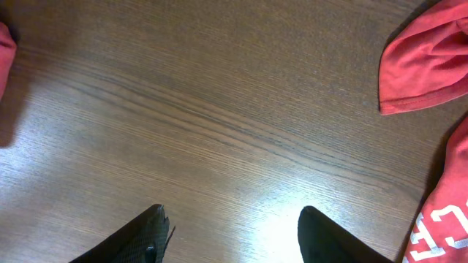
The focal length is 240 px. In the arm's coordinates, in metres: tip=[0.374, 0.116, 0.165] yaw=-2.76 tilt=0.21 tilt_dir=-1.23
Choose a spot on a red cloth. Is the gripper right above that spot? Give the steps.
Red cloth: pixel (423, 80)
Spot straight below the gripper: (231, 128)
Offset right in the image ≈ 0.199 m
Offset up in the image ≈ 0.054 m
Image right, in the arm's axes = (cos(yaw), sin(yaw)) = (cos(-2.76), sin(-2.76)) = (-0.928, -0.372)
Image up, in the arm's axes = (-sin(yaw), cos(yaw)) = (0.372, -0.928)
Move = offset right · image right + offset up · image up = 0.199 · (-0.928, -0.372) + 0.054 · (0.372, -0.928) = (-0.165, -0.124) m
Target = tip + move = (0.374, 0.116) + (-0.165, -0.124) = (0.209, -0.008) m
Length of the move = √((-0.165)² + (-0.124)²) = 0.206 m
Lined up (within 0.02 m)? 0.206 ≥ 0.02, so no
